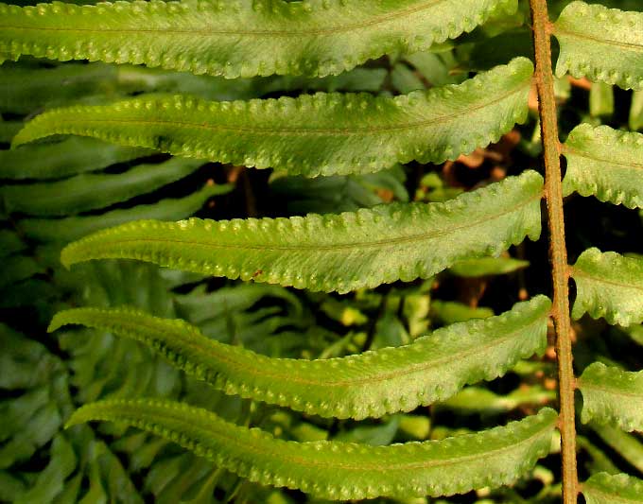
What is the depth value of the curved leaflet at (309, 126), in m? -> 0.200 metres.
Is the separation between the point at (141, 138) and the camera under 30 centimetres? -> Yes.
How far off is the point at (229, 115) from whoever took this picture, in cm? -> 19.7 centimetres.
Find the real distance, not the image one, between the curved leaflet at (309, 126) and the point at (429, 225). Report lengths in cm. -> 2.8 centimetres.
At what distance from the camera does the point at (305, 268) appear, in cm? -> 20.0 centimetres.
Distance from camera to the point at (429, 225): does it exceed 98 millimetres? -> Yes.
